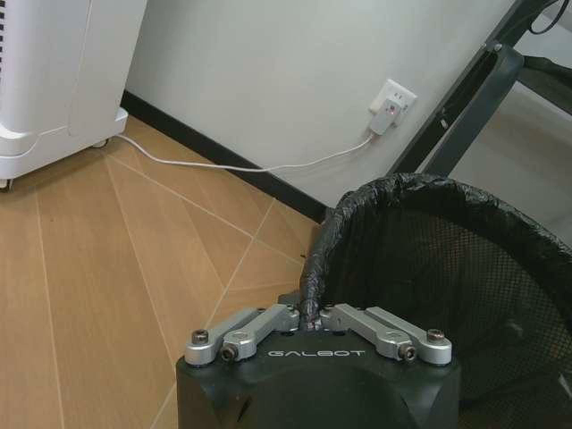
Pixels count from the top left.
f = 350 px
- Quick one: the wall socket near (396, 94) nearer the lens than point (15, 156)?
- no
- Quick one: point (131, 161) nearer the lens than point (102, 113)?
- no
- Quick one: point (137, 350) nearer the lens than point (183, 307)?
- yes
